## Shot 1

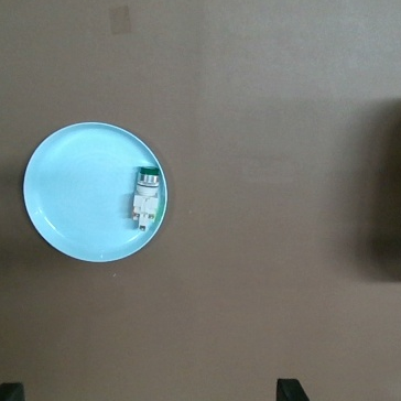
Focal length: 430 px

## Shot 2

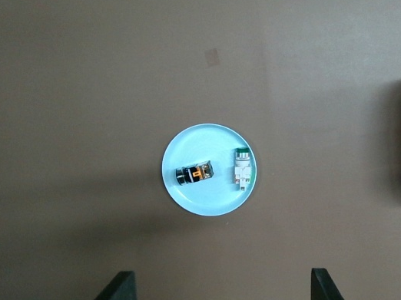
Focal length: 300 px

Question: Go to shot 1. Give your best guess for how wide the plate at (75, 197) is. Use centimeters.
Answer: 18.9 cm

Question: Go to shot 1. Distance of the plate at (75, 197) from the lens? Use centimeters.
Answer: 56.7 cm

